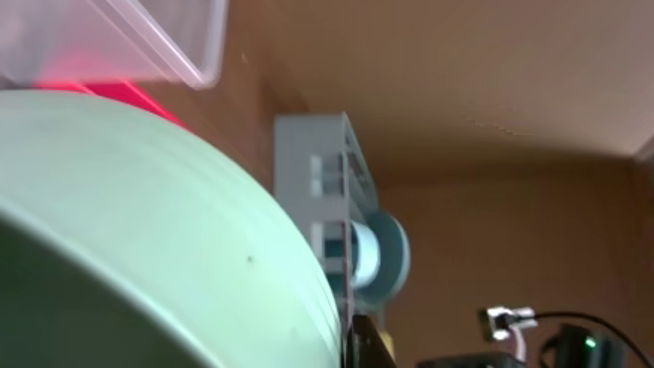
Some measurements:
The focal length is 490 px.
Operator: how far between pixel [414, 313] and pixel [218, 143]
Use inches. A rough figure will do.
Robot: That's roughly 34 inches.
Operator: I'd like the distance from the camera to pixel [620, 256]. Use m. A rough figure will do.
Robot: Maybe 1.13 metres.
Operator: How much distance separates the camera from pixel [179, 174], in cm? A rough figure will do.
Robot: Its depth is about 7 centimetres.
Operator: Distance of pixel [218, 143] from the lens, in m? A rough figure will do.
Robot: 0.48 metres, roughly.
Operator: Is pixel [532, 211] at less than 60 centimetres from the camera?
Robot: No.
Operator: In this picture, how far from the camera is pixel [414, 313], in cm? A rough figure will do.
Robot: Looks like 120 centimetres.
